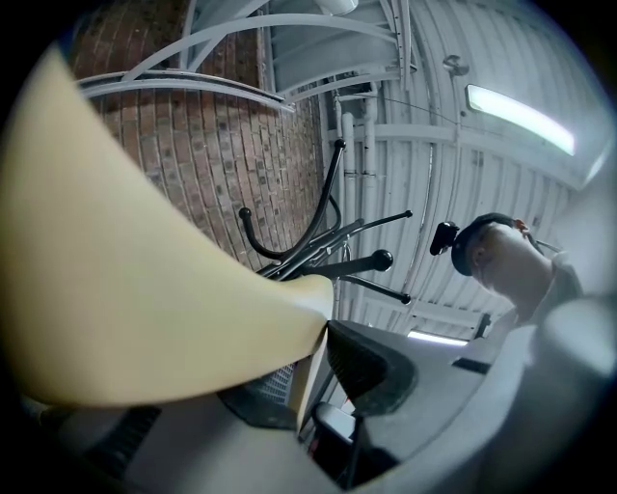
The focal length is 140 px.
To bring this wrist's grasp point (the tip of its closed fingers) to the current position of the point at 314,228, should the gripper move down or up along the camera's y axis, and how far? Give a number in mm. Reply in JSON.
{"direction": "up", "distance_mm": 87}

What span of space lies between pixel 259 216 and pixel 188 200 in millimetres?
358

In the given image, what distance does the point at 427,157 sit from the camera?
1018 millimetres

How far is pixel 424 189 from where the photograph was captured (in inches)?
45.71

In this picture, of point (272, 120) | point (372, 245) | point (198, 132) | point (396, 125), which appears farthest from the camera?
point (372, 245)

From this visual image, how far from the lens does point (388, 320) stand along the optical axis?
6.797 ft

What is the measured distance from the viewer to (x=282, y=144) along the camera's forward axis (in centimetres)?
76.3

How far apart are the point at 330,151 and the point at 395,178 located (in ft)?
2.327

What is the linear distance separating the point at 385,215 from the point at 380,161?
57.5cm

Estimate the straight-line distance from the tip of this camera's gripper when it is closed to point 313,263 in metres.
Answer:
0.115

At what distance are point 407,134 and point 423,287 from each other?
1.528 meters

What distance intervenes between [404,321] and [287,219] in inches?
89.36

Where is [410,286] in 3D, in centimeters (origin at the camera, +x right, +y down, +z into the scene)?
(131.8, 49.1, 166.9)

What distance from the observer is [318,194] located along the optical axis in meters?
1.239

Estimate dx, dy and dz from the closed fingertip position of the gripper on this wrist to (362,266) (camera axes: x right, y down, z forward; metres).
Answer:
(0.043, -0.036, 0.028)

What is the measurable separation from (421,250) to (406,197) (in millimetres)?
622

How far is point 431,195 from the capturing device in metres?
1.141

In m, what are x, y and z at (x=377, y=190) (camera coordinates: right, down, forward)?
(0.716, -0.623, 1.408)

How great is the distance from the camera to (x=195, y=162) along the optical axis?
410mm

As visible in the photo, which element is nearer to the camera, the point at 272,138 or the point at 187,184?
the point at 187,184

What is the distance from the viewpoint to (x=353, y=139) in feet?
3.201

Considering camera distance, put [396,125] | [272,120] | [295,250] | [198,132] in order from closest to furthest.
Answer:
[295,250] → [198,132] → [272,120] → [396,125]

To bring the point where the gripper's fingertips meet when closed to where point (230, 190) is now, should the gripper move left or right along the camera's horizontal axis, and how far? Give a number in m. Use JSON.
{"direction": "left", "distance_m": 0.356}

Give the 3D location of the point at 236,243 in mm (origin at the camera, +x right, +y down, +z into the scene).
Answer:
(-349, -25, 648)

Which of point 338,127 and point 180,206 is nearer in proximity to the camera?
point 180,206

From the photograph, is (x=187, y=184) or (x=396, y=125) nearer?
(x=187, y=184)

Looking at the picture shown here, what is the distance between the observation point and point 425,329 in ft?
5.685
